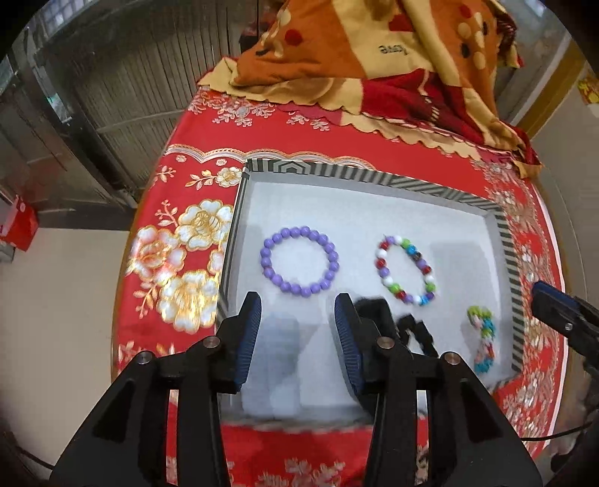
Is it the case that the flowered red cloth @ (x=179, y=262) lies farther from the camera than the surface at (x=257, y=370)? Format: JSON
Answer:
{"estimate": true}
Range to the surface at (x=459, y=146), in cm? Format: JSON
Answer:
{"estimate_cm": 30.2}
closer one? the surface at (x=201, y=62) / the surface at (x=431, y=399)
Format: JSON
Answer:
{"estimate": "surface at (x=431, y=399)"}
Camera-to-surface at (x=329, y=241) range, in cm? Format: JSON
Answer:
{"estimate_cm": 21.6}
